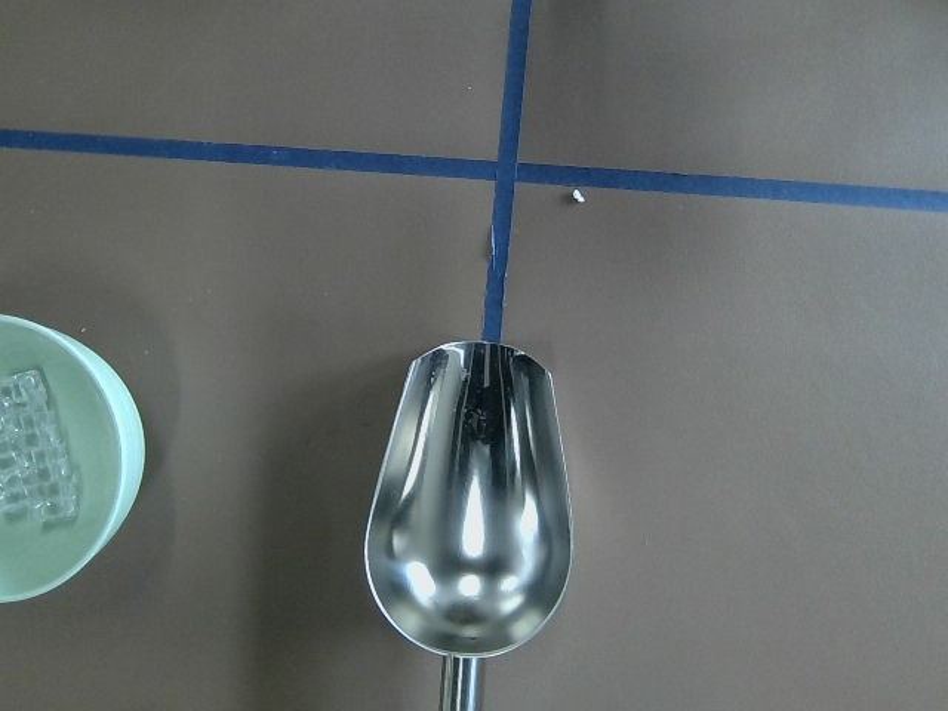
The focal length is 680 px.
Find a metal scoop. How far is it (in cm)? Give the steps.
Location: (468, 536)
Edges: (368, 526), (571, 526)
Size in pixels = 571 − 368 = 203 px
Physical size ≈ 9.7 cm
Depth = focal length × physical size ÷ size in pixels = 680 × 9.7 ÷ 203 = 32.5 cm
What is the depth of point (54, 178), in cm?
37.2
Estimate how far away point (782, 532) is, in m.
0.349
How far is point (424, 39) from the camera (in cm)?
35.6
